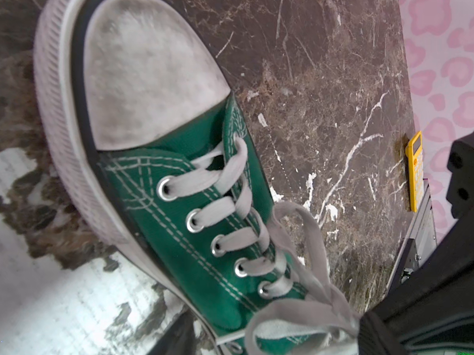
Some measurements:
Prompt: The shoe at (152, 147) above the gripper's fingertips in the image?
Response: yes

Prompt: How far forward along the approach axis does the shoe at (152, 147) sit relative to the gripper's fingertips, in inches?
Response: 1.3 inches

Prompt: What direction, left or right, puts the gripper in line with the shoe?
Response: left

